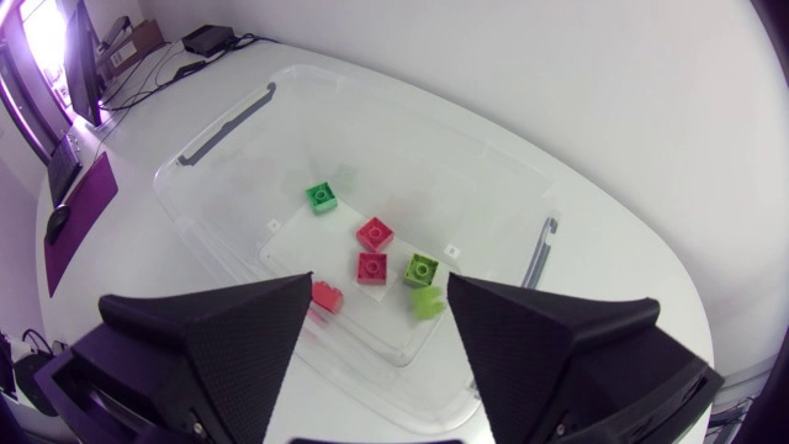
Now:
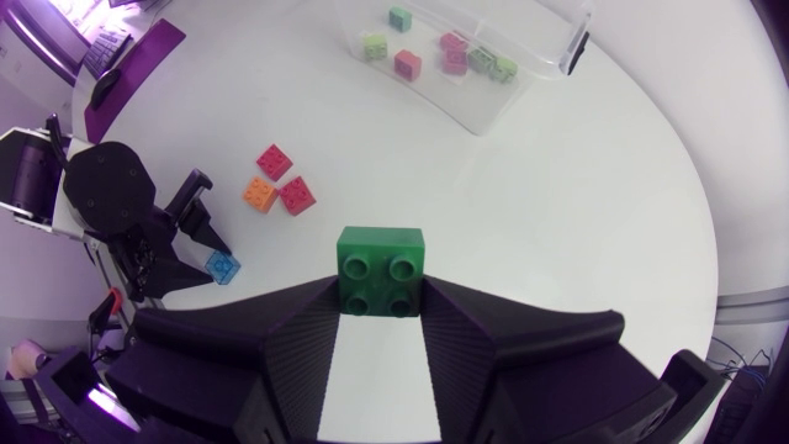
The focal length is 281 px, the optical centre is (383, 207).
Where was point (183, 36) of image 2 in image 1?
[116, 189]
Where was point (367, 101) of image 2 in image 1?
hidden
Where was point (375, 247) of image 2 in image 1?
moved
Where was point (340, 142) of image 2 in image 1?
hidden
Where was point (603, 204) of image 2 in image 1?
hidden
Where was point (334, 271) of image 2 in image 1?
out of view
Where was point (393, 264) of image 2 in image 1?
moved
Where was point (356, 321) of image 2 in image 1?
out of view
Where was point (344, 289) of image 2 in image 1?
on the gripper
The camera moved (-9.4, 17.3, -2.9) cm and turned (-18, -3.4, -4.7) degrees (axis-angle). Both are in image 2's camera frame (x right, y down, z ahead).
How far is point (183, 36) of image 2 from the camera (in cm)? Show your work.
Match in image 1: (116, 189)
Lens distortion: too large to triangulate
Depth by eye ≈ 41.4 cm
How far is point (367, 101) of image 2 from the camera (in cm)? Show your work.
Match in image 1: hidden, so can't triangulate
Depth by eye ≈ 34.8 cm
